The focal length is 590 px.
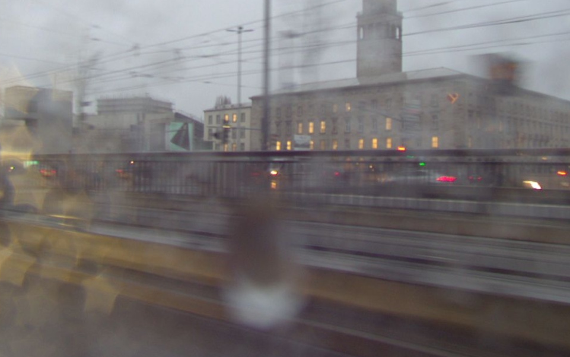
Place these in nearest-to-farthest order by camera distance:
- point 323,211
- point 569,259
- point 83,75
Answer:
point 569,259
point 323,211
point 83,75

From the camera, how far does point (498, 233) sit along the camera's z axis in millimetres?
10124

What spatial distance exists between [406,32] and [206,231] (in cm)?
3550

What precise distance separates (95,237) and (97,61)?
252 inches

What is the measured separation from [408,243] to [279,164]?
11.3 feet

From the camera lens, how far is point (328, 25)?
47.4ft

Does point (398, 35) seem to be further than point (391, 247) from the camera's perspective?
Yes

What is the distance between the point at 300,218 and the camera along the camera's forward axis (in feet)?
41.3

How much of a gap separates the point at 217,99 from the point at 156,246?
17897mm

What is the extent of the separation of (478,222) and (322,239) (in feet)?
10.3

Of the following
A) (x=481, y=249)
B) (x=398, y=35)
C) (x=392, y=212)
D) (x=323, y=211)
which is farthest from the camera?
(x=398, y=35)

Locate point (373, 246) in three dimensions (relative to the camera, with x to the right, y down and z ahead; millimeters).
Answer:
(1655, 1243, 11437)

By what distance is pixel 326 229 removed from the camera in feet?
39.7

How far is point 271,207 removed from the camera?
1526cm

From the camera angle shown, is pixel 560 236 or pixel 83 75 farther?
pixel 83 75

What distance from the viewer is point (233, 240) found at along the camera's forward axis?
1362 centimetres

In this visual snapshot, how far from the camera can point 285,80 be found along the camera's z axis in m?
16.1

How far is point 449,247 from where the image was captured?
416 inches

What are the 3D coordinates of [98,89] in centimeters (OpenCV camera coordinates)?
(-667, -306, 2056)

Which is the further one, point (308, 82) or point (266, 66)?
point (266, 66)

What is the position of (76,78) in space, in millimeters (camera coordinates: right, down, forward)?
(-7283, -3373, 20008)

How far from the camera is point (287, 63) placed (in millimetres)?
14017

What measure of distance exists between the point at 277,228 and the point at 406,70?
35907mm
